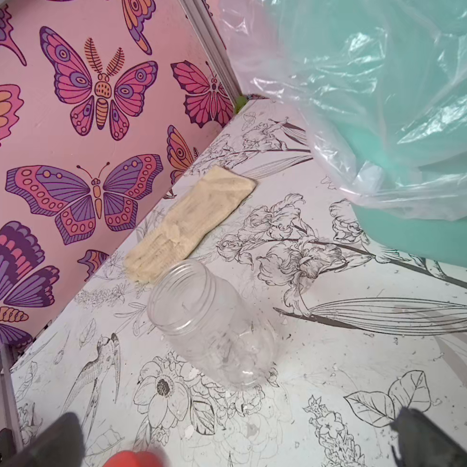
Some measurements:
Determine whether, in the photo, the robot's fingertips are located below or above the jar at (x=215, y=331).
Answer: below
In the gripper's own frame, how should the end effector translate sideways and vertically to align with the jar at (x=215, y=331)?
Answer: left by 0.020 metres; down by 0.086 metres
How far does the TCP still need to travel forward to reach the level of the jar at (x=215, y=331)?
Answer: 0.143 metres
